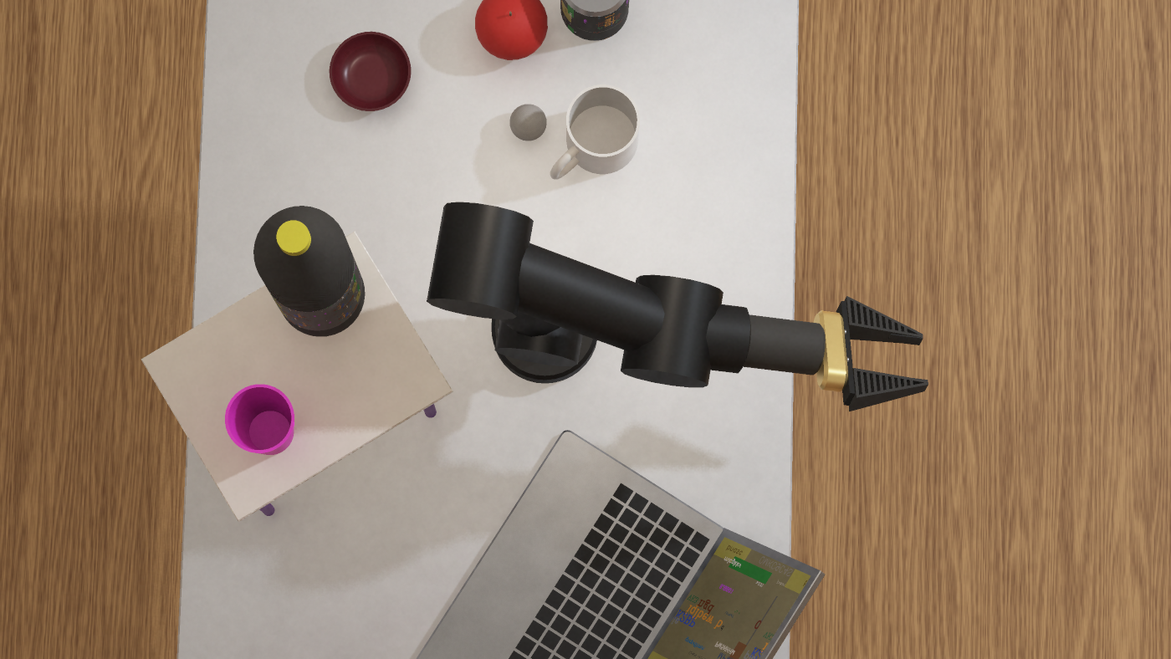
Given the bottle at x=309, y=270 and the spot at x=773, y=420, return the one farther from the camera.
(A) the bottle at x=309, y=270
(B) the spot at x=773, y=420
B
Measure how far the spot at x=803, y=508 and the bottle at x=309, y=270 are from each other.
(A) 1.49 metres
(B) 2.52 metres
A
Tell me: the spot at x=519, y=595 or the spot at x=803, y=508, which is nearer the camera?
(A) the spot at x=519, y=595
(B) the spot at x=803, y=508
A
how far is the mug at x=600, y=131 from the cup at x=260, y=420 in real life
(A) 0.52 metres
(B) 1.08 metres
A
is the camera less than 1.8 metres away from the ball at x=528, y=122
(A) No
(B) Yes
A
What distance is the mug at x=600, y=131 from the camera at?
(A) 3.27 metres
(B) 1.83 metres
A
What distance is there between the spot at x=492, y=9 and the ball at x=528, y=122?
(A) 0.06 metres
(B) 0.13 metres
B
